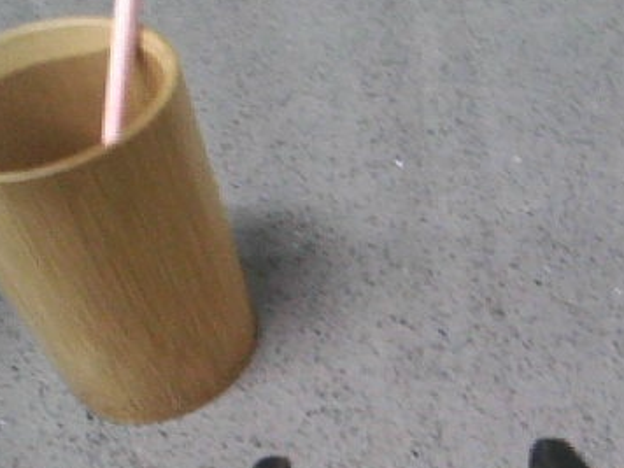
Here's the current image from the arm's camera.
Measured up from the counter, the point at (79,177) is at 12.6 centimeters.
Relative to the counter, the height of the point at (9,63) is 12.2 centimeters.
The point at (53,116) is 10.0 centimeters above the counter.
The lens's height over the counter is 28.4 centimeters.
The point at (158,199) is 10.7 centimeters above the counter.
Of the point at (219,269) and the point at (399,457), the point at (399,457) is lower.
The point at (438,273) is 0.0 centimeters above the counter.
